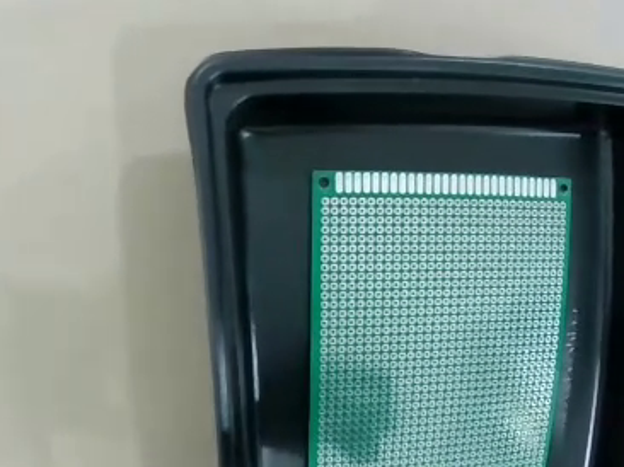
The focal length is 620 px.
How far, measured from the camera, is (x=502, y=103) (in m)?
0.149

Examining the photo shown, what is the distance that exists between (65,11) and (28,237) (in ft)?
0.200

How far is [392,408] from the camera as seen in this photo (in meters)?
0.168

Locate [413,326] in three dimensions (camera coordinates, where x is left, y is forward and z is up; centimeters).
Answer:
(-2.8, 16.8, -2.5)

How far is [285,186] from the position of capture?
15.7cm

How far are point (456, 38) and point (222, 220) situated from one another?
0.291 feet

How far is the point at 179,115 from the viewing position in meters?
0.153

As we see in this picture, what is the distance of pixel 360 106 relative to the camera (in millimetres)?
146

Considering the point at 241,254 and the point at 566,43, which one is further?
the point at 566,43

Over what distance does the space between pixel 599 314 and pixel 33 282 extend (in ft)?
0.549

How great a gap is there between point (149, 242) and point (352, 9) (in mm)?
83

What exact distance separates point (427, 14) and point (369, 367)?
0.100 m

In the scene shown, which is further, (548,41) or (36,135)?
(548,41)

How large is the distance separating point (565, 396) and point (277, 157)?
0.116m

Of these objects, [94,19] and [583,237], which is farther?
[583,237]

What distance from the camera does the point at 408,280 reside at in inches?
6.56

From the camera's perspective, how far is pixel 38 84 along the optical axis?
14.5cm

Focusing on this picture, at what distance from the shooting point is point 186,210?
0.155 metres

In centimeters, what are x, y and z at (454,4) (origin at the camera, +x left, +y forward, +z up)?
(-4.1, 16.6, 6.6)

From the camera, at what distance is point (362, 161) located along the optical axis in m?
0.161

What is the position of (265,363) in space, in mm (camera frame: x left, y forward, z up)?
(12, 159, -34)
